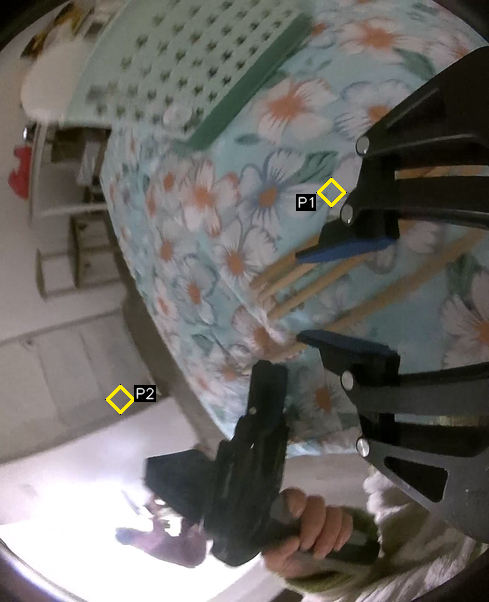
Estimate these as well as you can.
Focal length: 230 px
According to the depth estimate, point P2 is 1395 mm from the camera.
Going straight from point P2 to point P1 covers 1807 mm.
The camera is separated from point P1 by 129 mm.
